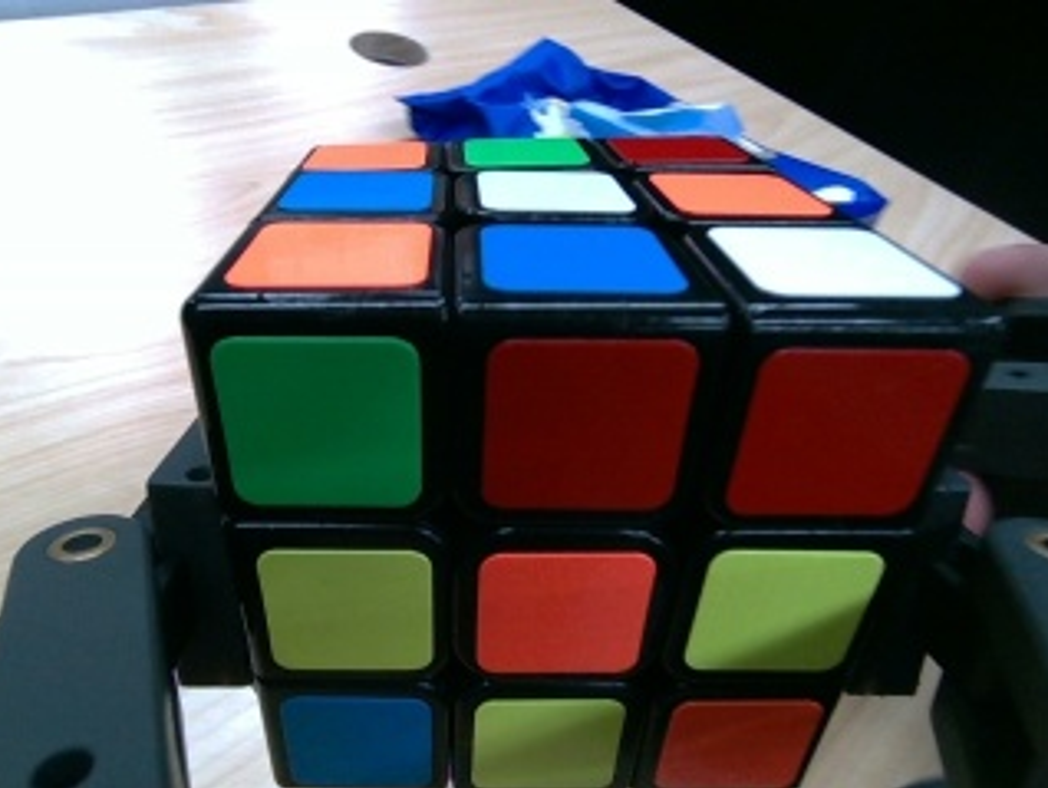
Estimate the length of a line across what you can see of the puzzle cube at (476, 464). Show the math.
Actual span ≈ 6.2 cm
Opposite edges: (212, 464), (937, 464)
Span in pixels = 937 − 212 = 725 px
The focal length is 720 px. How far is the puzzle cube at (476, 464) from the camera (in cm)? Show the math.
Distance = focal length × actual span ÷ span in pixels = 720 × 6.2 ÷ 725 = 6.2 cm
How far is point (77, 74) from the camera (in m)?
0.353
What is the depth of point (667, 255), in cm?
6.3
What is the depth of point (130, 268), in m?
0.266
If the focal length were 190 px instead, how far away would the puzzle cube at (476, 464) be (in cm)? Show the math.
Distance = focal length × actual span ÷ span in pixels = 190 × 6.2 ÷ 725 = 1.6 cm
